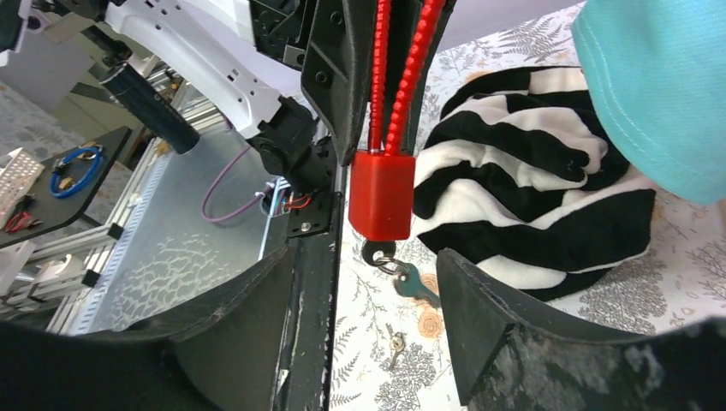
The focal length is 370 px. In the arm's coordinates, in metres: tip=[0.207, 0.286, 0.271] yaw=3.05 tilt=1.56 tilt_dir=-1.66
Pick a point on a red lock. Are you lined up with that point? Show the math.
Red lock: at (382, 173)
Where the gripper would land if it went straight down: (364, 255)
Error right in the picture ≈ 0.019 m
Error up in the picture ≈ 0.011 m
Picture right, in the arm's axes = (cos(yaw), sin(yaw)) = (cos(3.05), sin(3.05)) = (-0.996, 0.091)
Picture up, in the arm's axes = (-sin(yaw), cos(yaw)) = (-0.091, -0.996)
Move = error right × picture right + error up × picture up = 0.019 × (-0.996, 0.091) + 0.011 × (-0.091, -0.996) = (-0.020, -0.009) m
Target = tip + move = (0.207, 0.286) + (-0.020, -0.009) = (0.187, 0.277) m
Distance to move = √((-0.020)² + (-0.009)²) = 0.022 m
Lined up (within 0.02 m)? 0.022 ≥ 0.02, so no
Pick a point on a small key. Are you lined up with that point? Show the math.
Small key: at (396, 344)
Where the gripper would land if it went straight down: (364, 255)
Error right in the picture ≈ -0.076 m, after correcting for the viewing angle (in raw pixels, the point is right of the landing spot)
Error up in the picture ≈ 0.059 m, after correcting for the viewing angle (in raw pixels, the point is below the landing spot)
Picture right, in the arm's axes = (cos(yaw), sin(yaw)) = (cos(3.05), sin(3.05)) = (-0.996, 0.091)
Picture up, in the arm's axes = (-sin(yaw), cos(yaw)) = (-0.091, -0.996)
Move = error right × picture right + error up × picture up = -0.076 × (-0.996, 0.091) + 0.059 × (-0.091, -0.996) = (0.070, -0.066) m
Target = tip + move = (0.207, 0.286) + (0.070, -0.066) = (0.277, 0.220) m
Distance to move = √(0.070² + (-0.066)²) = 0.096 m
Lined up (within 0.02 m)? 0.096 ≥ 0.02, so no
